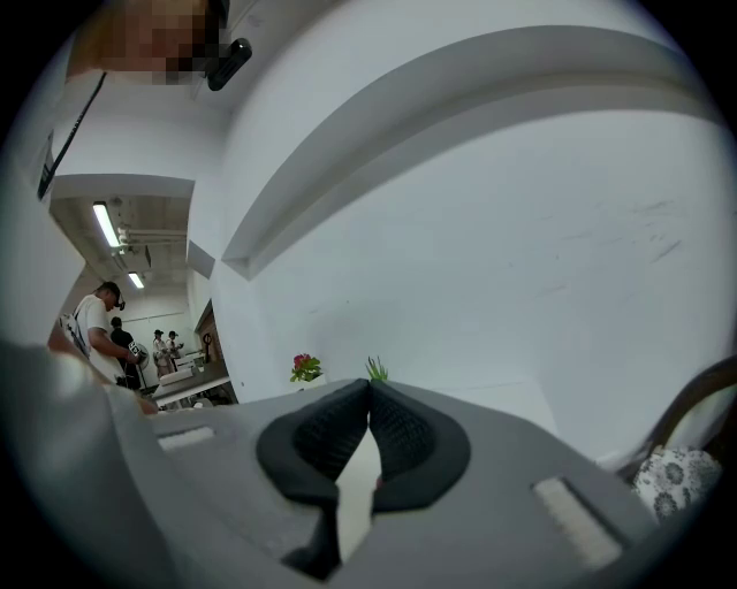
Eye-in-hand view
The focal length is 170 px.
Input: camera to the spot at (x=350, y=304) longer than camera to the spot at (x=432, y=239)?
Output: yes
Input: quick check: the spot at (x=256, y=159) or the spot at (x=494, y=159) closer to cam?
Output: spot at (x=494, y=159)
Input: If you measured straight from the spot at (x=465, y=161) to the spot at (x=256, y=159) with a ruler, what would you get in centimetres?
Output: 74.6
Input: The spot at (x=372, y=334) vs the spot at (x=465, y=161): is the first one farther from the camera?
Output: yes
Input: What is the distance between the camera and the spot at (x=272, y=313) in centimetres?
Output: 82.3
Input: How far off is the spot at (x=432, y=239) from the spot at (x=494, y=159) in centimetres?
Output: 24.2
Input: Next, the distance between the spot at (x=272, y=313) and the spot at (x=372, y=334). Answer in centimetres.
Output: 60.5
